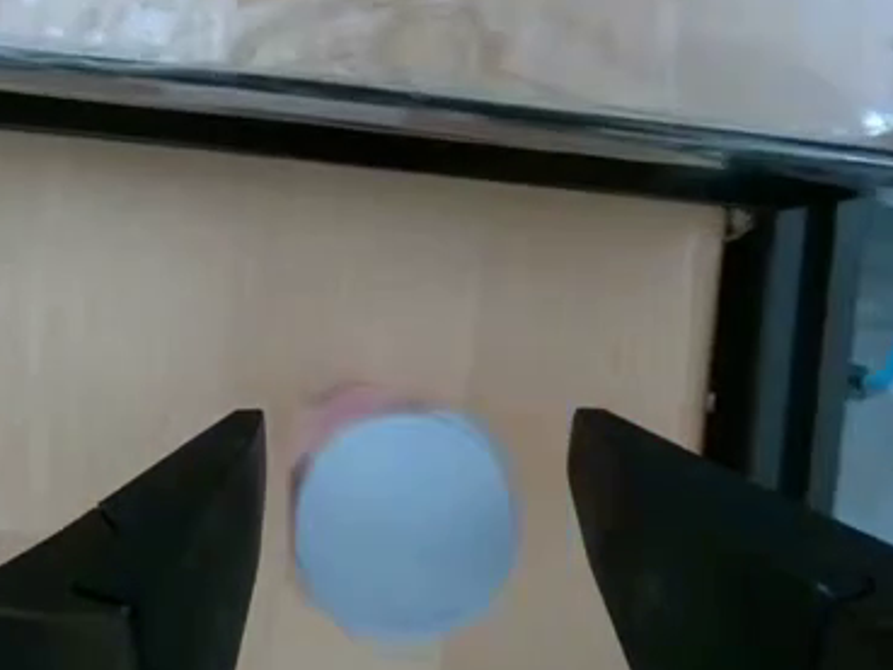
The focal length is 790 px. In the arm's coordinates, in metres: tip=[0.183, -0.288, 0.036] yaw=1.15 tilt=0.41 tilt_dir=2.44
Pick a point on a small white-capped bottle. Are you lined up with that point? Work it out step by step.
Small white-capped bottle: at (400, 526)
Going straight down, the gripper lands at: (413, 452)
Error right in the picture: about -0.006 m
Error up in the picture: about -0.007 m
Picture right, in the arm's axes = (cos(yaw), sin(yaw)) = (cos(1.15), sin(1.15)) = (0.408, 0.913)
Picture up, in the arm's axes = (-sin(yaw), cos(yaw)) = (-0.913, 0.408)
Move = error right * picture right + error up * picture up = -0.006 * (0.408, 0.913) + (-0.007) * (-0.913, 0.408) = (0.004, -0.008) m
Target = tip + move = (0.183, -0.288) + (0.004, -0.008) = (0.187, -0.296) m
Distance to move = sqrt(0.004^2 + (-0.008)^2) = 0.009 m
Lined up (within 0.02 m)? 0.009 < 0.02, so yes
